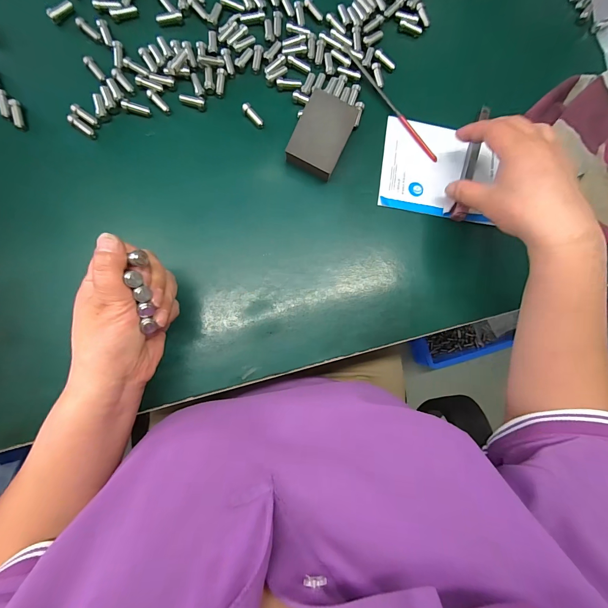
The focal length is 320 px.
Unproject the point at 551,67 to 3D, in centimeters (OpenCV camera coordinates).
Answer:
(34.7, -33.2, 44.6)

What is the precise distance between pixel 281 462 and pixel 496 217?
0.862ft

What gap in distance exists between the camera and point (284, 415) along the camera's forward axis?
24.6 centimetres

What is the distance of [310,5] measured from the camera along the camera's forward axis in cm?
35.5

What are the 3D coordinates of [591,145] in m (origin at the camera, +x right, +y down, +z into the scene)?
(0.324, -0.178, 0.358)

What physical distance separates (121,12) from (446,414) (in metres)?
0.628

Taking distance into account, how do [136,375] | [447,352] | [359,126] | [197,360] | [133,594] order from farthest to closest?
1. [447,352]
2. [359,126]
3. [197,360]
4. [136,375]
5. [133,594]

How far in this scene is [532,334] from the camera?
28.5 cm

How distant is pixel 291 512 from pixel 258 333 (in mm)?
160

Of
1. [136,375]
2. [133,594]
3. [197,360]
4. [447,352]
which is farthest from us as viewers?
[447,352]

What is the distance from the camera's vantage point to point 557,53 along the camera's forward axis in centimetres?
43.6

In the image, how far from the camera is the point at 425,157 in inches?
14.01

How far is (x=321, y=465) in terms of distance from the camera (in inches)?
8.53

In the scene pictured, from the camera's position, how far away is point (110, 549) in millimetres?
179

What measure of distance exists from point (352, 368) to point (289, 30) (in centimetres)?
43.8

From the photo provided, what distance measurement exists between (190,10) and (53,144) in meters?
0.204

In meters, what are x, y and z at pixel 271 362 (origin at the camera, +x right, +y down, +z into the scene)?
(-0.032, 0.058, 0.315)

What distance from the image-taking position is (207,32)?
1.120ft

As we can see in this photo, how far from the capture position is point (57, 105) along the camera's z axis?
0.314 meters

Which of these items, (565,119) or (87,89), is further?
(565,119)

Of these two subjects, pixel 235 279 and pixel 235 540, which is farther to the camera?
pixel 235 279

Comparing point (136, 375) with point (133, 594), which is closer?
point (133, 594)

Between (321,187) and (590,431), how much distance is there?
0.324m
